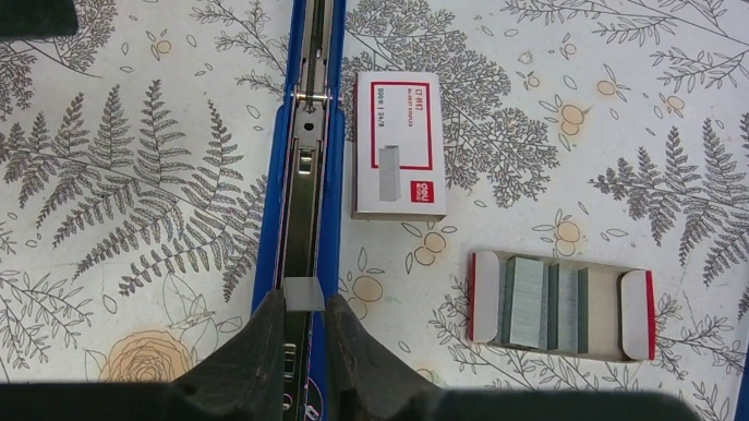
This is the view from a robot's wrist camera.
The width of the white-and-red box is 3.8cm.
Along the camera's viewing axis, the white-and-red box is 20.2cm out.
